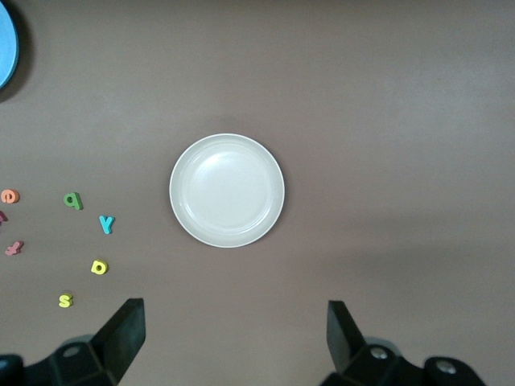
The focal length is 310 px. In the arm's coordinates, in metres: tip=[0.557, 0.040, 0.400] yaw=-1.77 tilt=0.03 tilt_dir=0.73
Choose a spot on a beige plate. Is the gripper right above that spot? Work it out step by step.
Beige plate: pixel (227, 189)
Spot straight below the gripper: (256, 205)
Error right in the image ≈ -0.052 m
Error up in the image ≈ 0.030 m
Image right, in the arm's axes = (cos(yaw), sin(yaw)) = (cos(-1.77), sin(-1.77)) = (-0.198, -0.980)
Image up, in the arm's axes = (-sin(yaw), cos(yaw)) = (0.980, -0.198)
Move = error right × image right + error up × image up = -0.052 × (-0.198, -0.980) + 0.030 × (0.980, -0.198) = (0.040, 0.045) m
Goal = tip + move = (0.557, 0.040) + (0.040, 0.045) = (0.597, 0.085) m
Distance to move = √(0.040² + 0.045²) = 0.060 m
Lined up (within 0.02 m)? 0.060 ≥ 0.02, so no
